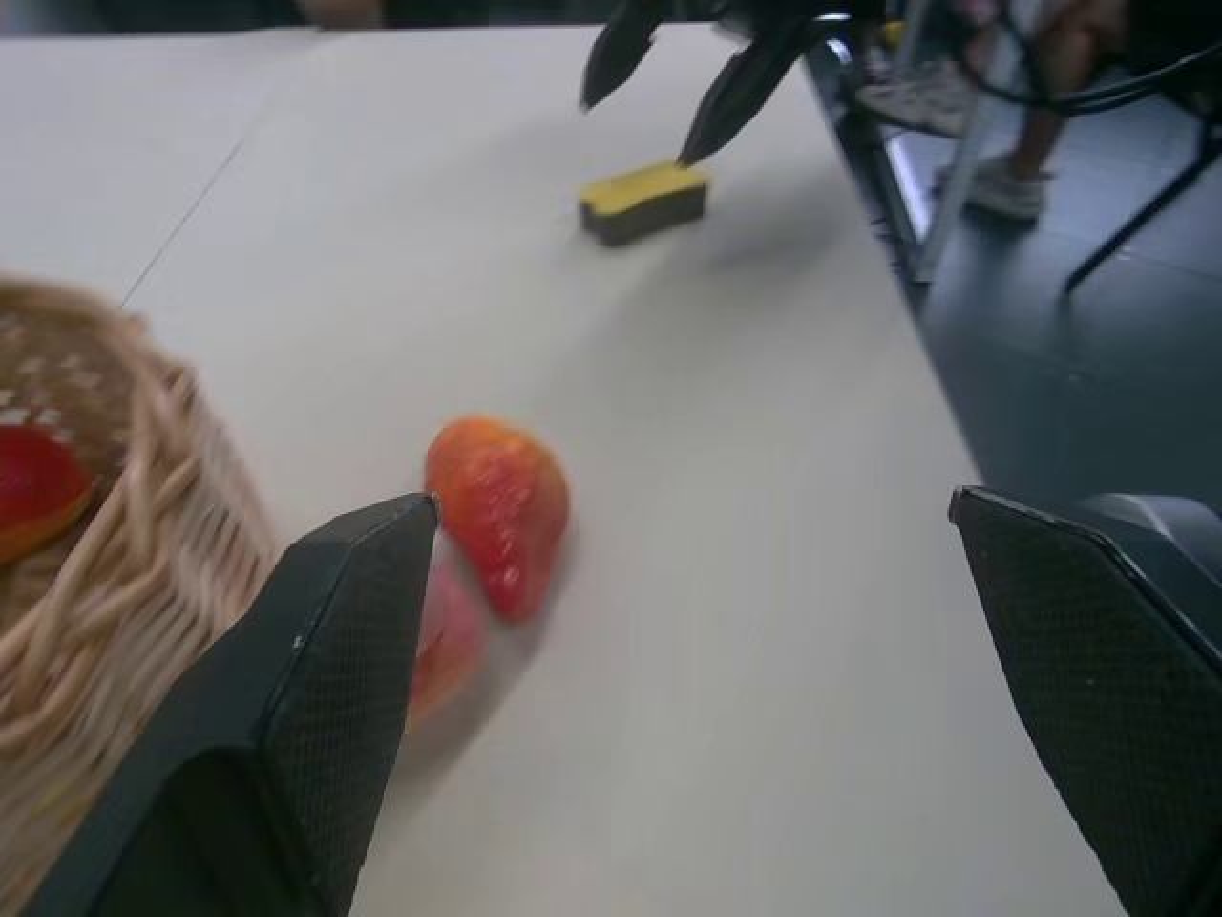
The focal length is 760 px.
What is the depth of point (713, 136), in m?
0.345
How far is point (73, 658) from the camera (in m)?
0.132
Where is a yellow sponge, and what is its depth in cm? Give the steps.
Pixel: (652, 199)
Endpoints: (583, 221), (707, 182)
Size in the image = √((707 - 583)² + (221 - 182)²) = 130 px
True size ≈ 6.9 cm
Depth = focal length × true size / size in the image = 760 × 6.9 / 130 = 40.3 cm
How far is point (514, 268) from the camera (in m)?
0.395
